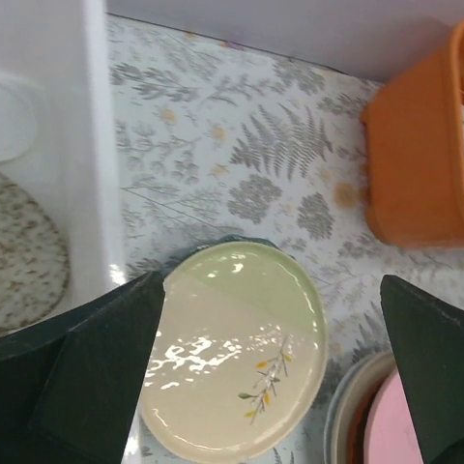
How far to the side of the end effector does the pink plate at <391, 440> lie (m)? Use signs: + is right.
0.130
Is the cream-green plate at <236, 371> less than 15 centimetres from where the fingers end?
No.
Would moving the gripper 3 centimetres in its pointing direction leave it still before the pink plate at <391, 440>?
No.
